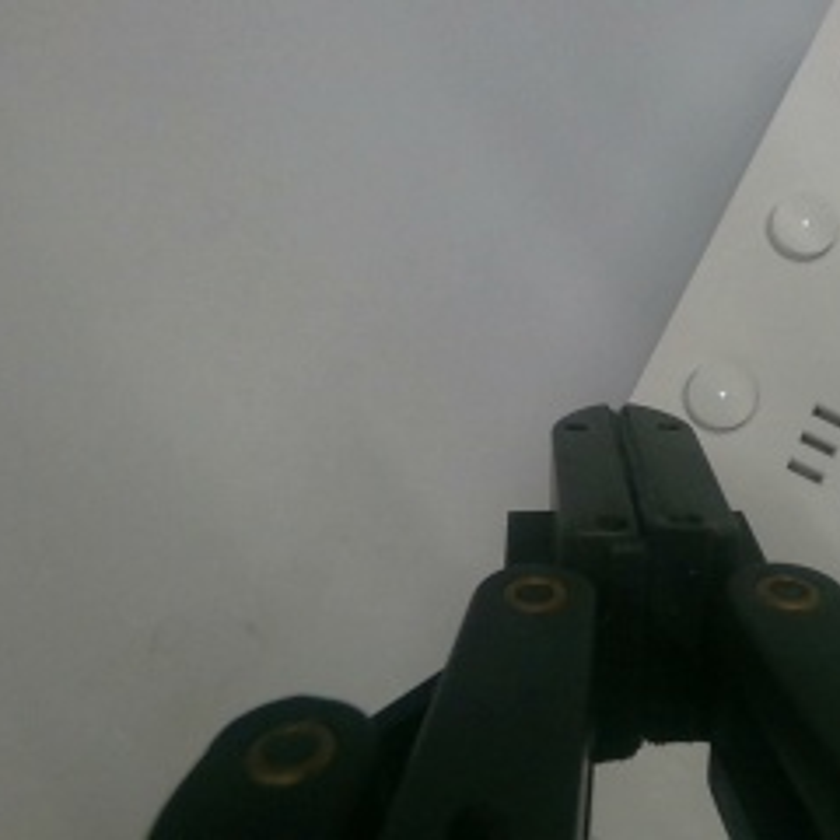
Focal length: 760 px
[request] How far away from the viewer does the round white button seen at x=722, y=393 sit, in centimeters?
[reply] 15.9 centimeters
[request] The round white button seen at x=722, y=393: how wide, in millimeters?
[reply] 15 millimeters
